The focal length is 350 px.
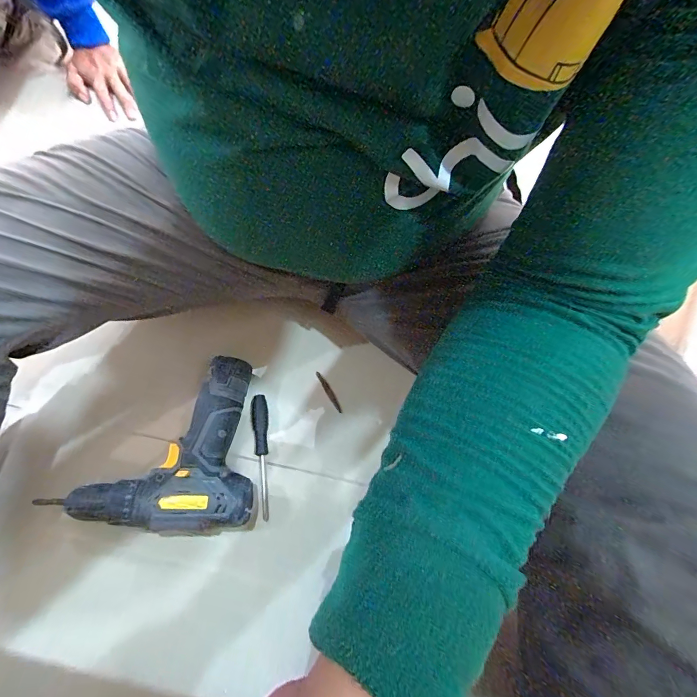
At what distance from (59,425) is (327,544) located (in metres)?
0.354

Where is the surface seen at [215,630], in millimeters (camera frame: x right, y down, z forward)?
(-135, 285, 358)

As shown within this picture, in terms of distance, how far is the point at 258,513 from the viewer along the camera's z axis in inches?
15.79

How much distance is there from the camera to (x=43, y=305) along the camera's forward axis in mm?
312

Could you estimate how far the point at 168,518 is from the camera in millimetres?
364

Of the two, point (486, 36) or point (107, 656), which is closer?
point (486, 36)

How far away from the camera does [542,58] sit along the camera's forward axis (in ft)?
0.500

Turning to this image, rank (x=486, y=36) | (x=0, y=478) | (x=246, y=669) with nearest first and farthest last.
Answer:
(x=486, y=36) → (x=246, y=669) → (x=0, y=478)

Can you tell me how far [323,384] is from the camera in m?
0.466

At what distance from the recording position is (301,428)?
1.451ft

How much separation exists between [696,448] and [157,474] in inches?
18.47

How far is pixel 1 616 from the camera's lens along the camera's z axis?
35.1cm

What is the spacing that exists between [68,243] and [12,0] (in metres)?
0.566

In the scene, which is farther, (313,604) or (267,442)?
(267,442)

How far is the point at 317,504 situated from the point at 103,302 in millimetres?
309

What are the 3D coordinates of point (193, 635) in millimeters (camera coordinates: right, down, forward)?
(-156, 290, 358)

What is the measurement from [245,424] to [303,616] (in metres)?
0.212

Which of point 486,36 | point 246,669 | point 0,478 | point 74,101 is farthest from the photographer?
point 74,101

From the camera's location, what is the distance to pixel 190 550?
0.401 meters

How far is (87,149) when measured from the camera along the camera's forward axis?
343mm

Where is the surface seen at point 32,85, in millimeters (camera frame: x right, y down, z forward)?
(-575, -478, 645)

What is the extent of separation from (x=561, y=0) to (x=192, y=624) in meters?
0.535

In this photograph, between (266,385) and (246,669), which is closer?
(246,669)
